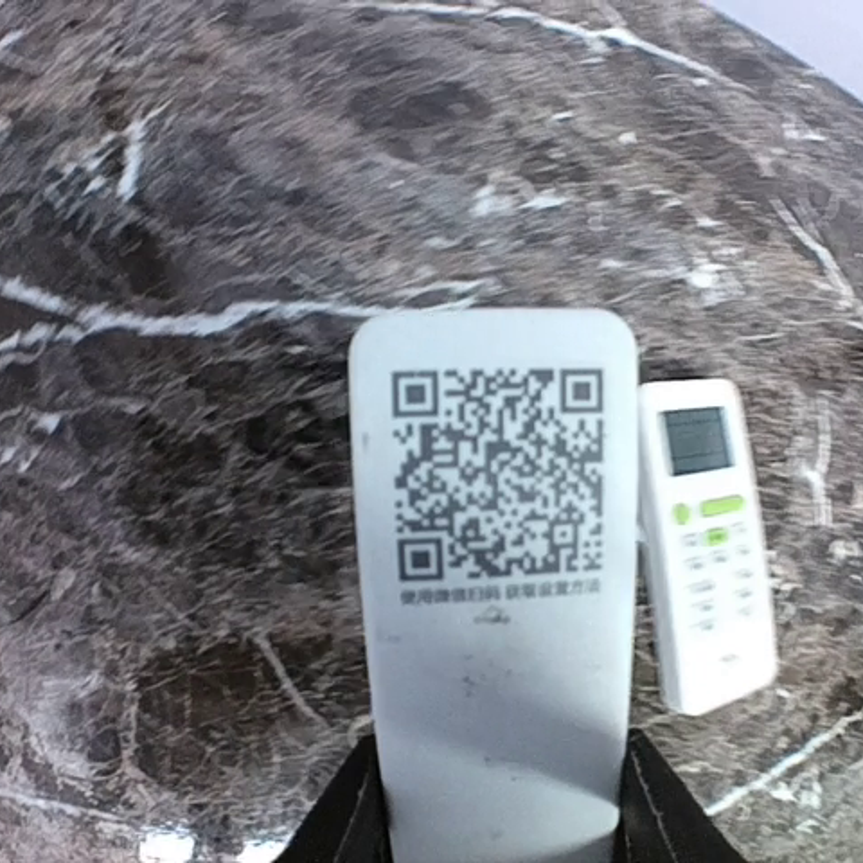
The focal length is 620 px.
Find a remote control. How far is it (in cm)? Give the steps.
Location: (495, 414)
Opposite edges: (362, 586), (633, 586)
Size in the image = 633 − 362 = 271 px
Physical size ≈ 3.4 cm
Depth = focal length × physical size / size in the image = 620 × 3.4 / 271 = 7.8 cm
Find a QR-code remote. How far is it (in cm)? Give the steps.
Location: (498, 477)
Opposite edges: (393, 477), (602, 471)
Size in the image = √((602 − 393)² + (477 − 471)²) = 209 px
Physical size ≈ 2.5 cm
Depth = focal length × physical size / size in the image = 620 × 2.5 / 209 = 7.4 cm
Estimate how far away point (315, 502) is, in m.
0.203
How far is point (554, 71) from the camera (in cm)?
28.1
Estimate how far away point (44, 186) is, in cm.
18.4
